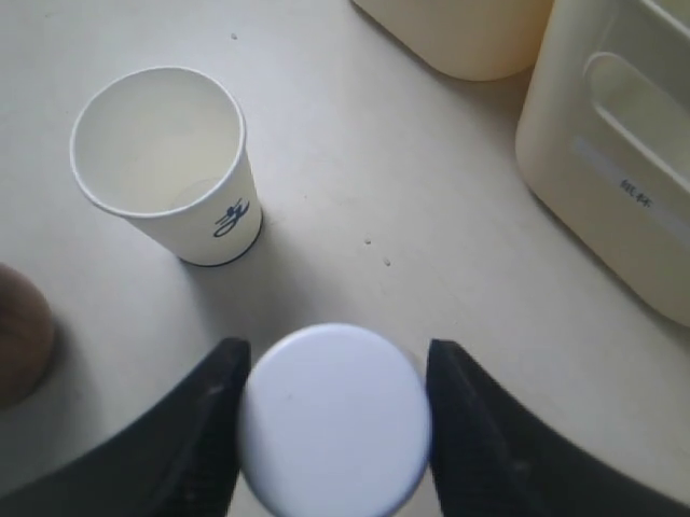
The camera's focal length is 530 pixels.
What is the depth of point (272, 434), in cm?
9.9
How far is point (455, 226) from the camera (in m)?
0.291
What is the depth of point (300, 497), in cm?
9.4
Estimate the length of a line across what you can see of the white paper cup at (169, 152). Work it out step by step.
Actual size ≈ 9.3 cm
Endpoints: (90, 102), (261, 210)
Size in the image = √((261 - 90)² + (210 - 102)²) = 202 px
